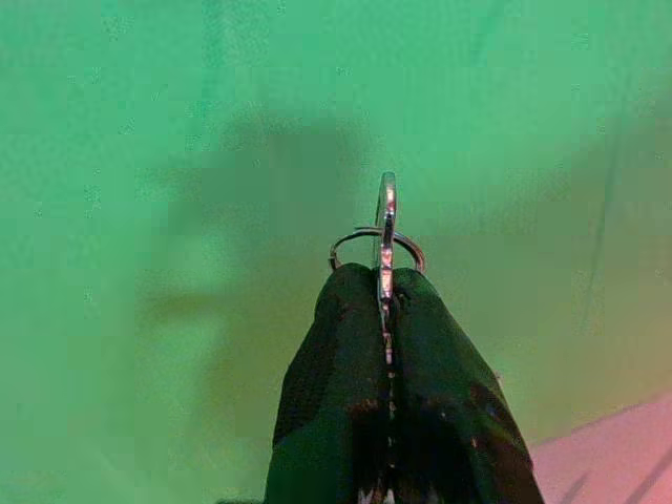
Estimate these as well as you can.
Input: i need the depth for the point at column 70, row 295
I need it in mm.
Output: 143 millimeters.
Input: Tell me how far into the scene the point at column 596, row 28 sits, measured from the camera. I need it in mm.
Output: 138 millimeters.
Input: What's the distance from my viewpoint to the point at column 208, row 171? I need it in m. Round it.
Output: 0.13 meters.
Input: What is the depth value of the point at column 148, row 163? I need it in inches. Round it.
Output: 5 inches.
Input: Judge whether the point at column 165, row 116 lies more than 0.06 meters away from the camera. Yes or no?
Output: Yes.
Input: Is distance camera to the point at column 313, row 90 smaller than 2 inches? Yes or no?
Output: No.
